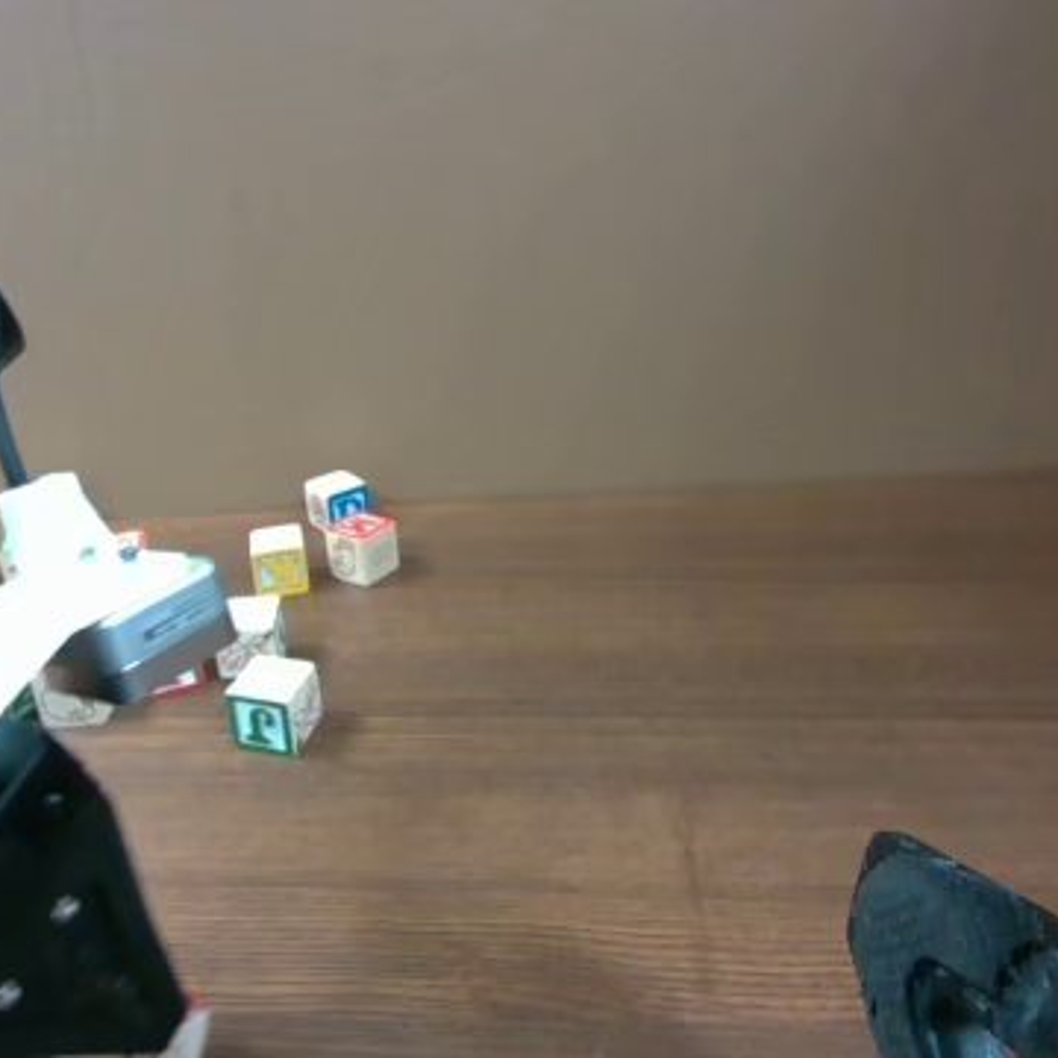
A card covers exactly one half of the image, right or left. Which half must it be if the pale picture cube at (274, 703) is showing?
right

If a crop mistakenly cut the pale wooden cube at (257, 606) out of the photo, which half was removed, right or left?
left

